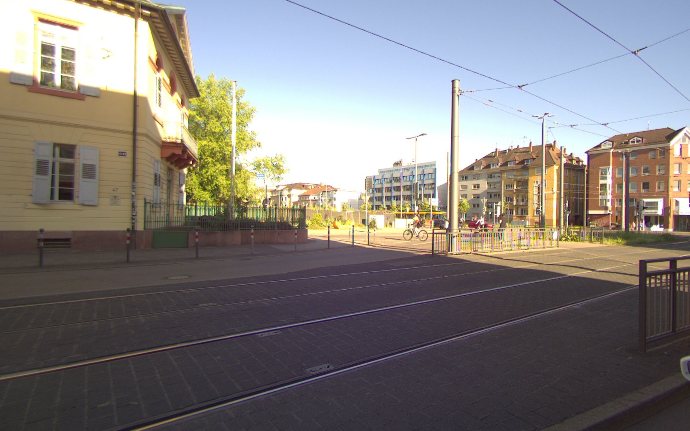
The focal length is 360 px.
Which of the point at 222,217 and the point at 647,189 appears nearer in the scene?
the point at 222,217

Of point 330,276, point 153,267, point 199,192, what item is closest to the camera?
point 330,276

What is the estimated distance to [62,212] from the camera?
12756mm

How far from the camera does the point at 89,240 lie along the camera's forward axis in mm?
13156

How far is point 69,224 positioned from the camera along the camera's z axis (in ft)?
42.2

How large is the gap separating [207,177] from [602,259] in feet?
167

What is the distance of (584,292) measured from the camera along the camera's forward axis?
680cm

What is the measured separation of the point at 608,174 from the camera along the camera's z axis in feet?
259

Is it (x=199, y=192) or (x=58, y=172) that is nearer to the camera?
(x=58, y=172)

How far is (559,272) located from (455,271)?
2643 mm

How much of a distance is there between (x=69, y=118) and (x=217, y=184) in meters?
44.8

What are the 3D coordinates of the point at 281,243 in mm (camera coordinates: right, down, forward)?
(-2867, 1220, 16349)

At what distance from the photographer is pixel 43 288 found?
688 cm

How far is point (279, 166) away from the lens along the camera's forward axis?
60456mm

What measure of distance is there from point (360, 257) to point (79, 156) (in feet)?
34.6

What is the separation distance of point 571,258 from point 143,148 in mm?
16112

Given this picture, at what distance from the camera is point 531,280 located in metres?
7.97

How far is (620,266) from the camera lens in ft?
33.7

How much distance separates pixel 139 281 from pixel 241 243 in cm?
849

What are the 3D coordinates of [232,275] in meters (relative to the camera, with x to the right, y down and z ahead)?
(-2.48, 1.28, 7.97)

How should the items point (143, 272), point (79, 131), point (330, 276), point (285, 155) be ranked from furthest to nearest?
1. point (285, 155)
2. point (79, 131)
3. point (143, 272)
4. point (330, 276)

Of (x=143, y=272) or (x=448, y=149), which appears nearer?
(x=143, y=272)

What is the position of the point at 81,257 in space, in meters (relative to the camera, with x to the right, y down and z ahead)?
(-7.96, 1.23, 10.97)
